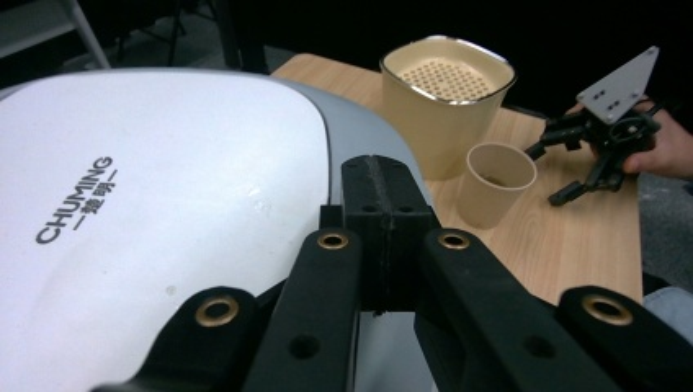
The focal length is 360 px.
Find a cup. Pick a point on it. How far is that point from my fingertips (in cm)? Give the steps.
Where the fingertips would meet: pixel (378, 202), depth ≈ 11.2 cm
Cup: pixel (492, 196), depth ≈ 37.6 cm
Ahead = object depth − fingertip depth = 37.6 − 11.2 = 26.4 cm
Right of the fingertips ≈ 14.5 cm
Down from the fingertips ≈ -0.1 cm
Total distance = √(ahead² + right² + down²) = √(26.4² + 14.5² + (-0.1)²) = 30.1 cm
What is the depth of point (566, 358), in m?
0.049
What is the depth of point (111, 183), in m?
0.119
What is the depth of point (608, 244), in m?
0.415
